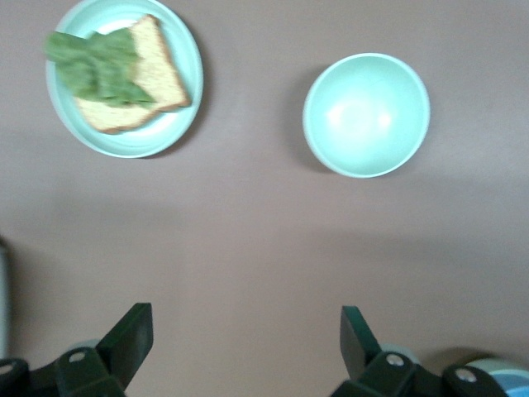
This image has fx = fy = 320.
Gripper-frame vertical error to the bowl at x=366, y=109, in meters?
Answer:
Up 0.156 m.
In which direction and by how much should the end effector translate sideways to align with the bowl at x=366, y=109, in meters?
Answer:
Right 0.133 m.
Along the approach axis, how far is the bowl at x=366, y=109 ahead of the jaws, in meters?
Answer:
0.246 m.
